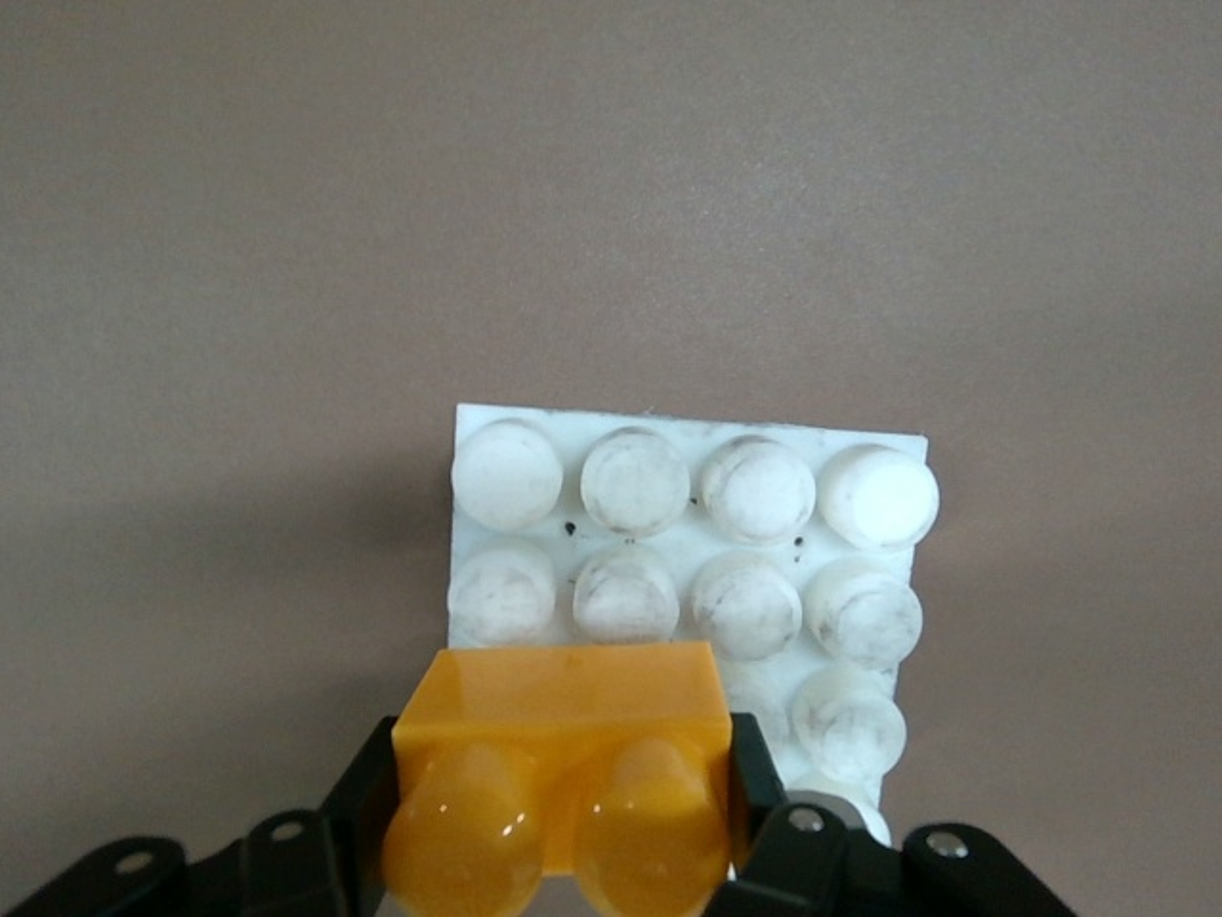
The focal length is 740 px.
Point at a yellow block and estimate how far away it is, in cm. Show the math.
Pixel: (548, 759)
Opposite edges: (400, 780), (726, 780)
Apparent span = 726 - 400 = 326 px
Real span: about 6.0 cm
Depth = focal length * real span / apparent span = 740 * 6.0 / 326 = 13.6 cm
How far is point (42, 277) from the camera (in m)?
0.190
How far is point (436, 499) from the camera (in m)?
0.201
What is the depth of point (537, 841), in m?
0.124
